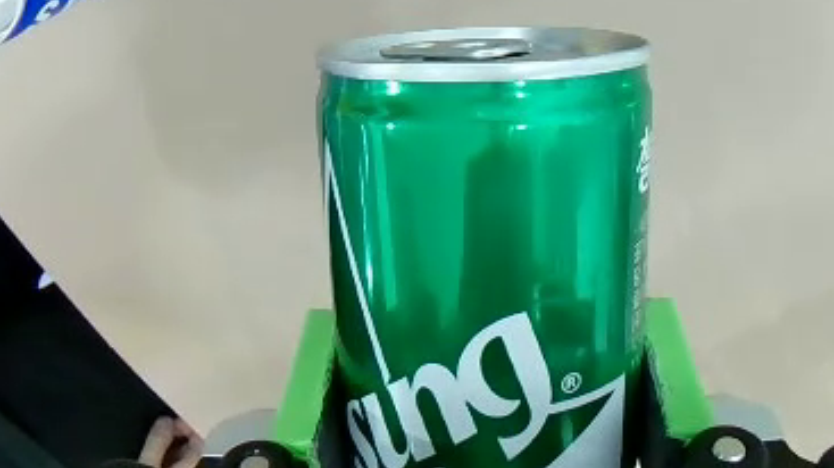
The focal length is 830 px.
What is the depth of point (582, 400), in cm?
11.6
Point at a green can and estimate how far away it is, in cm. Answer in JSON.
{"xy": [487, 151], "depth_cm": 10.6}
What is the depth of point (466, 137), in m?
0.106
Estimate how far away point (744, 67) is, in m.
0.328
